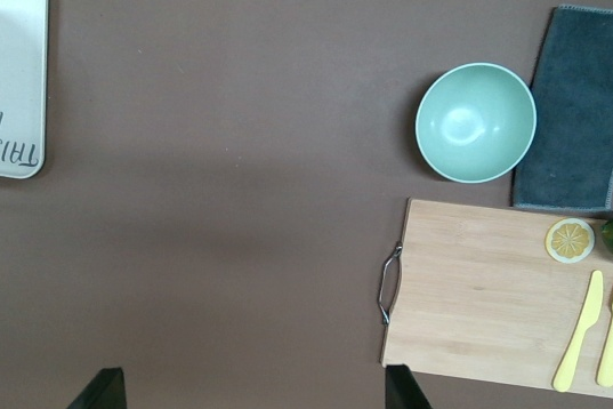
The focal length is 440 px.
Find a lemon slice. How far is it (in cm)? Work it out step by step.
Location: (571, 238)
Edge pixels: (545, 241), (594, 241)
Span in pixels = 594 - 545 = 49 px
Physical span ≈ 6.0 cm
Depth = focal length · physical span / span in pixels = 440 · 6.0 / 49 = 53.9 cm
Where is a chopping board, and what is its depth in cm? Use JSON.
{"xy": [484, 310], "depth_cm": 57.9}
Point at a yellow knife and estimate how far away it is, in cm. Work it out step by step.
Location: (594, 301)
Edge pixels: (560, 391), (602, 275)
Span in pixels = √((602 - 560)² + (391 - 275)²) = 123 px
Physical span ≈ 16.7 cm
Depth = focal length · physical span / span in pixels = 440 · 16.7 / 123 = 59.7 cm
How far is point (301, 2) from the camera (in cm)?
53.0
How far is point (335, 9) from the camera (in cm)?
52.9
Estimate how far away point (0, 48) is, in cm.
56.3
